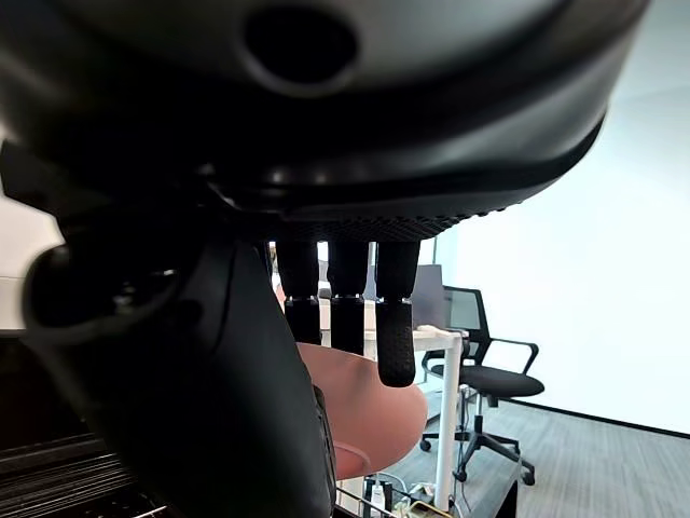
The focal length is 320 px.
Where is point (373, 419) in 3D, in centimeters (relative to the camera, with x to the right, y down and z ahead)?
(1.3, 6.7, 14.6)

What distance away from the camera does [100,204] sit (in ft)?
0.168

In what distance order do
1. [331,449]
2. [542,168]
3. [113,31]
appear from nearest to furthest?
[113,31] → [542,168] → [331,449]

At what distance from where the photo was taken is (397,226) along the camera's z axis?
0.080 meters

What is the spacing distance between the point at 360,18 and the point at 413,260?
0.099 meters

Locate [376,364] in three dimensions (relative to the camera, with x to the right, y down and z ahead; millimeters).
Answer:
(14, 40, 139)

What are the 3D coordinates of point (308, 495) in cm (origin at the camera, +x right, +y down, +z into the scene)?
(-0.8, 5.1, 7.4)

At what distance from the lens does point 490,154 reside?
0.059m

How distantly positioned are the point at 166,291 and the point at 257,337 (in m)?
0.018

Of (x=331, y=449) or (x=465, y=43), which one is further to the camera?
(x=331, y=449)

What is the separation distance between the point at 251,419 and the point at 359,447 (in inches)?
4.05

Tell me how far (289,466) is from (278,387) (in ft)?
0.056

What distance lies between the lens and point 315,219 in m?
0.066

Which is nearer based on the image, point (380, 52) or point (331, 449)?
point (380, 52)

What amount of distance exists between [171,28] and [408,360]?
0.417 ft

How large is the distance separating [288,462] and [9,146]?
0.235 feet

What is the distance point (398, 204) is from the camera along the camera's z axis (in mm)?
65

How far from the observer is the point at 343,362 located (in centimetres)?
13.1

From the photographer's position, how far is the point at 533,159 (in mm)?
62

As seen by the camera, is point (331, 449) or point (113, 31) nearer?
point (113, 31)

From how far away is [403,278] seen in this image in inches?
5.34

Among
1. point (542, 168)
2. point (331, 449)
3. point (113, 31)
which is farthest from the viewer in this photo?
point (331, 449)

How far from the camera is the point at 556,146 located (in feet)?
0.199
